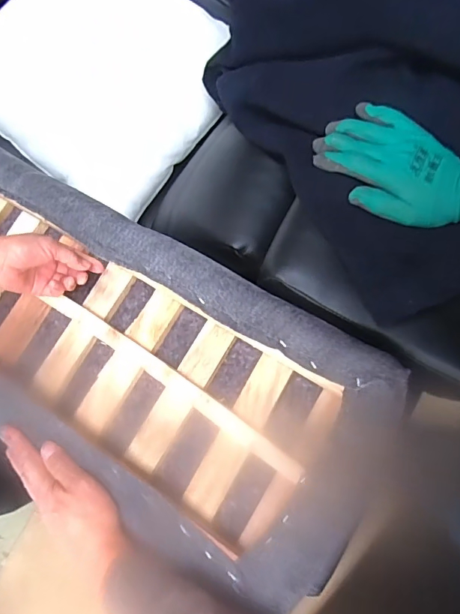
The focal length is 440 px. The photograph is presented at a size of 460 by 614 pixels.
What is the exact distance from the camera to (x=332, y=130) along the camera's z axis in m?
0.55

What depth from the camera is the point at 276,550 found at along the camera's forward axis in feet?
1.43

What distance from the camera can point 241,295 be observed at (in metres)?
0.52

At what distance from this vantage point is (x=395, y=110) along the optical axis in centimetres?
53.4

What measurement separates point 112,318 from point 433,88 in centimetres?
49.4

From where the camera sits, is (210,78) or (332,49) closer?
(332,49)

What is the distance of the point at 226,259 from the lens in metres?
0.62

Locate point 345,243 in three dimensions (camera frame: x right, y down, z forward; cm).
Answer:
(13.8, -7.7, 54.8)

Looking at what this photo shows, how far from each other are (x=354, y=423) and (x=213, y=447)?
0.525ft

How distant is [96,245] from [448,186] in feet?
1.39

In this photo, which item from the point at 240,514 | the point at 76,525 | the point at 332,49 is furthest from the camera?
the point at 332,49

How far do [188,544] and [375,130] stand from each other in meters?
0.50

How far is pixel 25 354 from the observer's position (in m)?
0.61

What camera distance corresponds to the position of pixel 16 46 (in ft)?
2.69

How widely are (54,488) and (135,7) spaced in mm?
877

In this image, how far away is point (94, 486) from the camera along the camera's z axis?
17.46 inches

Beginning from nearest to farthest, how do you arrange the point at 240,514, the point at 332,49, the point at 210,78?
the point at 240,514, the point at 332,49, the point at 210,78

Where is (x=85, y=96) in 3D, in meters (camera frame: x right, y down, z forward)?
(-0.295, -0.427, 0.870)

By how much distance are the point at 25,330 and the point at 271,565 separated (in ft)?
1.43

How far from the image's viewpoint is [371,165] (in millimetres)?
526

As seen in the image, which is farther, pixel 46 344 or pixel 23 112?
pixel 23 112

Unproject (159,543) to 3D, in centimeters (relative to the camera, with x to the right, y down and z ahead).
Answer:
(-7.3, 24.0, 44.0)

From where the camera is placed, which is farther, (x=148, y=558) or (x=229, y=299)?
(x=229, y=299)
